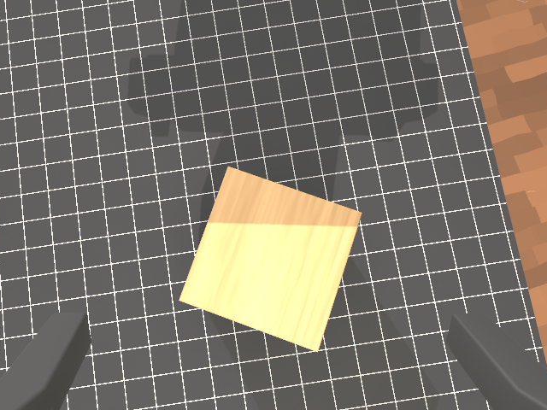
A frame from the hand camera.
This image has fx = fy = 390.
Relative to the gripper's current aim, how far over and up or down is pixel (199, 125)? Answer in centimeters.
Roughly 2.4 centimeters to the left and 3.0 centimeters up.
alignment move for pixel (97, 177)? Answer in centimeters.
You'd go 7.3 centimeters to the left and 0.8 centimeters up.
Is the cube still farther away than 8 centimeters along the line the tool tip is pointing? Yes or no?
No
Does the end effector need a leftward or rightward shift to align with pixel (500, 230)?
Hmm, right.
